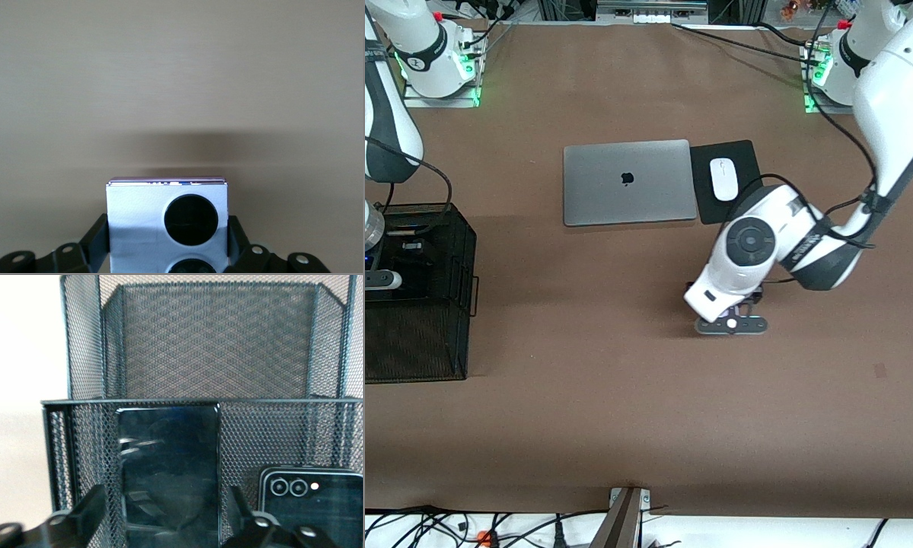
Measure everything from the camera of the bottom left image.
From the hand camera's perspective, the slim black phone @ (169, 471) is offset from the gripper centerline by 0.7 in up.
